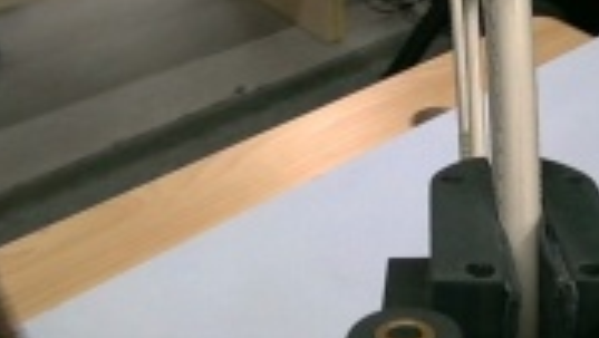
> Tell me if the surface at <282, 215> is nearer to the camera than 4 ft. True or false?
true
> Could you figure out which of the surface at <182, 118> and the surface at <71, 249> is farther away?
That would be the surface at <182, 118>.
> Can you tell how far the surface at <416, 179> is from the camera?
It's 1.8 ft away.
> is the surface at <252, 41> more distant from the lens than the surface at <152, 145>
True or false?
true
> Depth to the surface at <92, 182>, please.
The camera is 5.0 ft from the surface at <92, 182>.
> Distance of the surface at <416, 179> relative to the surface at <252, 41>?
Estimated: 4.7 ft.
